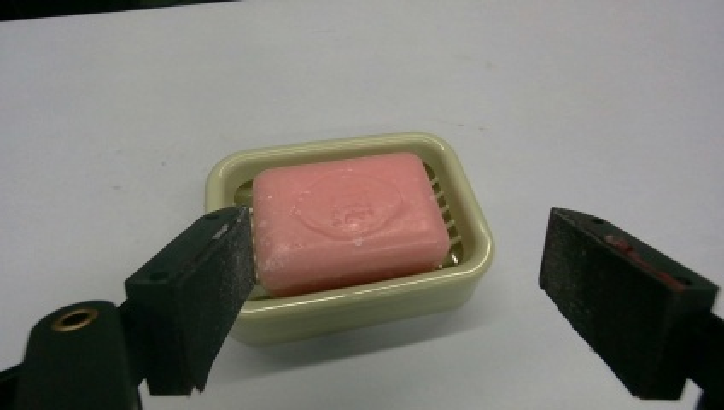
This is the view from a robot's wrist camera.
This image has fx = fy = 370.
- I need to know which of point (456, 81) and the cream soap dish at (473, 269) is farther from the camera.
- point (456, 81)
- Out of point (183, 65) and point (241, 164), which one is the farther away?
- point (183, 65)
- For my depth test, please say which of point (274, 79) and point (564, 354) is the farther object.
- point (274, 79)
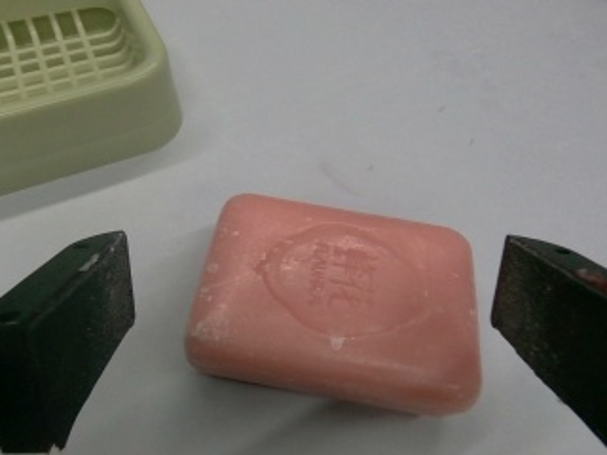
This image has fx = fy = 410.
- I need to know which of point (395, 366) and point (42, 289) is farther from the camera.
- point (395, 366)
- Out of point (257, 99) and point (209, 234), which one is the farther away?
- point (257, 99)
- For my depth test, please say which of point (230, 118) and point (393, 323) is the farther object.
- point (230, 118)
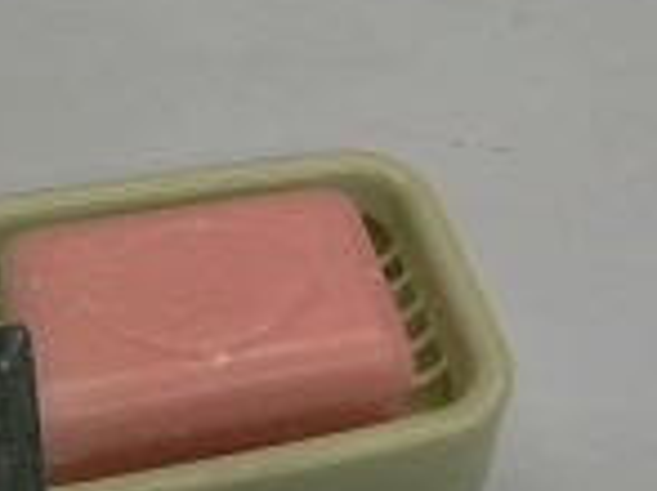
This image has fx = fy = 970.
- I need to know which of point (601, 109) and point (471, 470) is farther from the camera.
- point (601, 109)
- Out of point (431, 377) and point (569, 256), which one is the farther away?
- point (569, 256)
- For my depth test, please say which of the pale cream plastic soap dish at (440, 457) and point (502, 145) is the farther object.
- point (502, 145)
